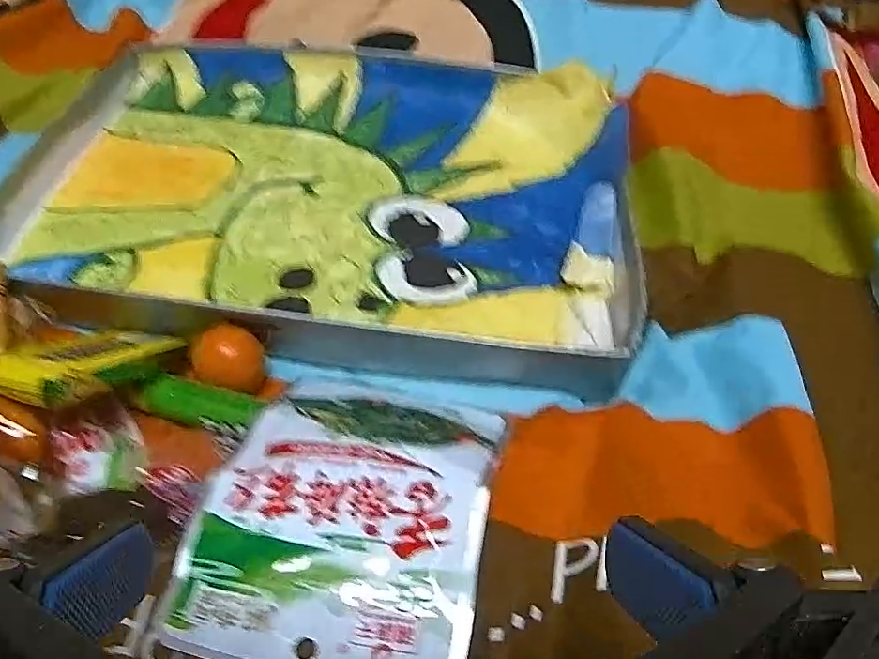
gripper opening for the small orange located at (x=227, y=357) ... 36 mm.
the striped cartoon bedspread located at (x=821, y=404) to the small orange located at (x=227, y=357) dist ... 258 mm.
